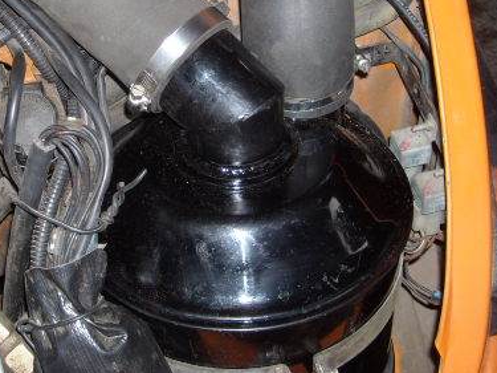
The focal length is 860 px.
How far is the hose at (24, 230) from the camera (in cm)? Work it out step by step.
Opposite edges: (44, 142), (8, 318)
Physical span ≈ 14.5 cm
Apparent span = √((44 − 8)² + (318 − 142)²) = 180 px
Distance from the camera = focal length × physical span / apparent span = 860 × 14.5 / 180 = 69.3 cm
